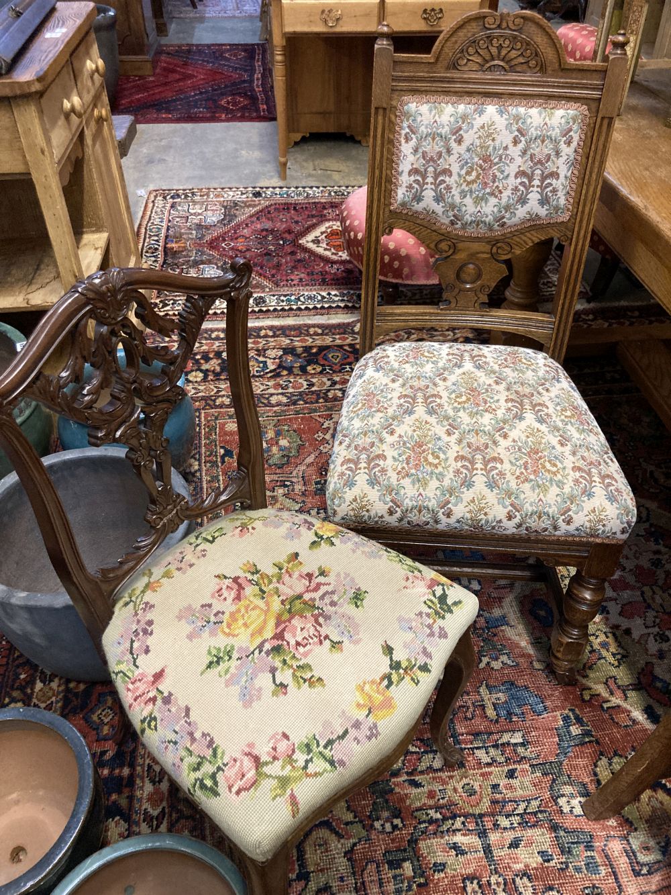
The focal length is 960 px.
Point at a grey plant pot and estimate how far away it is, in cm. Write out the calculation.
Pixel: (107, 46)
Endpoints: (102, 3), (113, 103)
Apparent span = √((113 - 102)² + (103 - 3)²) = 101 px
True span ≈ 38.4 cm
Distance from the camera = focal length · true span / apparent span = 960 · 38.4 / 101 = 365.0 cm
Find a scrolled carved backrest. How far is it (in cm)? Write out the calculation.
Pixel: (487, 166)
Endpoints: (447, 324), (525, 13)
Apparent span = √((525 - 447)² + (324 - 13)²) = 321 px
True span ≈ 51.6 cm
Distance from the camera = focal length · true span / apparent span = 960 · 51.6 / 321 = 154.3 cm
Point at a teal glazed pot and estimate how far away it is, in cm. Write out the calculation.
Pixel: (171, 432)
Endpoints: (58, 426), (194, 426)
Apparent span = 194 - 58 = 136 px
True span ≈ 26.1 cm
Distance from the camera = focal length · true span / apparent span = 960 · 26.1 / 136 = 184.2 cm
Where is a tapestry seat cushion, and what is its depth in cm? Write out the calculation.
Pixel: (278, 663)
Endpoints: (139, 730), (450, 582)
Apparent span = √((450 - 139)² + (730 - 582)²) = 344 px
True span ≈ 44.8 cm
Distance from the camera = focal length · true span / apparent span = 960 · 44.8 / 344 = 125.0 cm
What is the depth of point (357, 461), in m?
1.452
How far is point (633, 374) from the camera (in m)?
2.203
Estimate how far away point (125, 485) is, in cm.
164.7
